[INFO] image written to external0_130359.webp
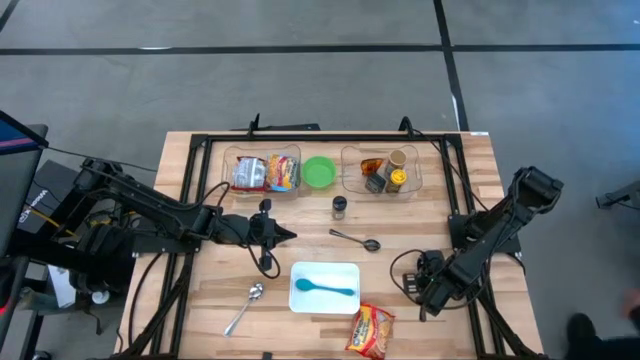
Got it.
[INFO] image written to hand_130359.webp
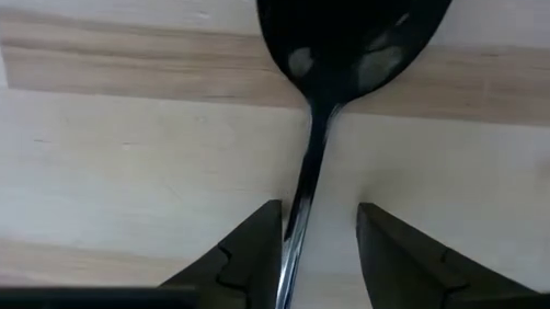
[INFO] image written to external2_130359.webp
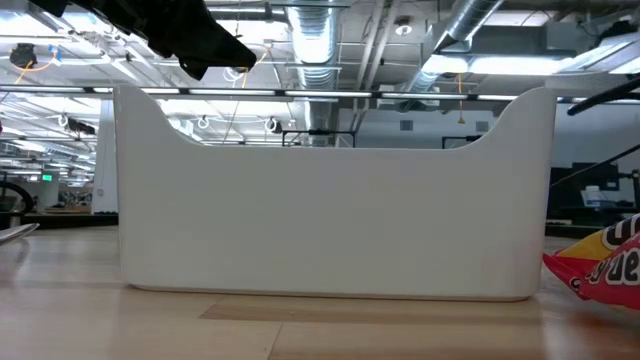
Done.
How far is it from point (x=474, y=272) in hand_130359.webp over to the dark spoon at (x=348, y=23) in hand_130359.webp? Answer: 2.4 in.
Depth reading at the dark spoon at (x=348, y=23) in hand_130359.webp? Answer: 3.4 in.
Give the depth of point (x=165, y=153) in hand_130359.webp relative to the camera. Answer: 4.4 in.
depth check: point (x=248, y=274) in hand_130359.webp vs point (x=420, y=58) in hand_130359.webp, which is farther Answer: Point (x=420, y=58) in hand_130359.webp.
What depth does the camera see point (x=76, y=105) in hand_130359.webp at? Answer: 4.3 in.
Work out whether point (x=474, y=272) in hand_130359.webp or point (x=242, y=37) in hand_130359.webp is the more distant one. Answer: Point (x=242, y=37) in hand_130359.webp.
